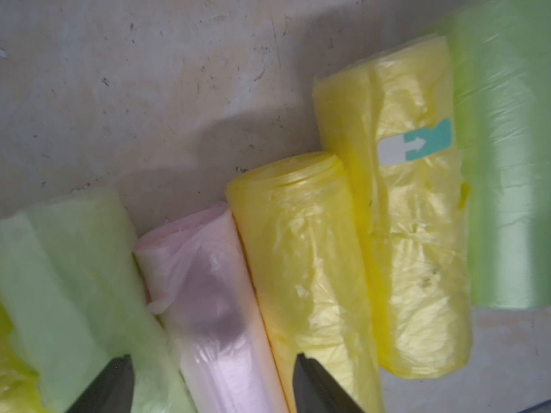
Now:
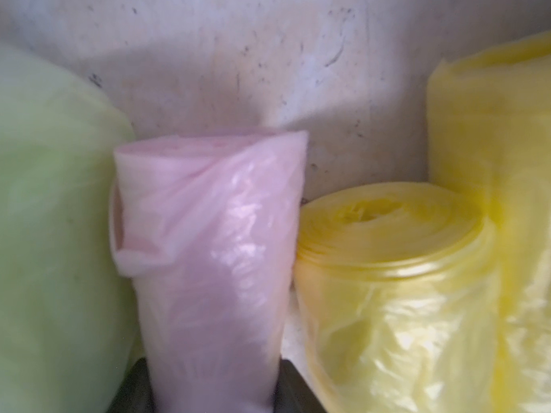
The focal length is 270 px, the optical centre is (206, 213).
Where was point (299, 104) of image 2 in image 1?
[238, 102]
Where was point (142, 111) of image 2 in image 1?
[137, 101]
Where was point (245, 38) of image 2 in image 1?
[203, 61]
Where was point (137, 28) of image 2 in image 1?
[137, 51]
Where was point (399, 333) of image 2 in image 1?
[290, 222]
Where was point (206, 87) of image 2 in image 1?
[178, 89]
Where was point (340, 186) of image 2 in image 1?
[270, 160]
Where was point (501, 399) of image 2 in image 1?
[376, 294]
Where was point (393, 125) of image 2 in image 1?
[300, 119]
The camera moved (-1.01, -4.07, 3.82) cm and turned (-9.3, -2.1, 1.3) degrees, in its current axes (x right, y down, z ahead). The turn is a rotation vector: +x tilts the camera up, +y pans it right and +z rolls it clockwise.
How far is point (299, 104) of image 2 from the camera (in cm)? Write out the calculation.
Same point in image 1: (238, 102)
Lens distortion: small, but non-square pixels can throw off triangulation
Estimated depth ≈ 8.6 cm
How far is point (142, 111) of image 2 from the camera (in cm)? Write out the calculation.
Same point in image 1: (137, 101)
Lens distortion: small, but non-square pixels can throw off triangulation
Estimated depth ≈ 8.3 cm
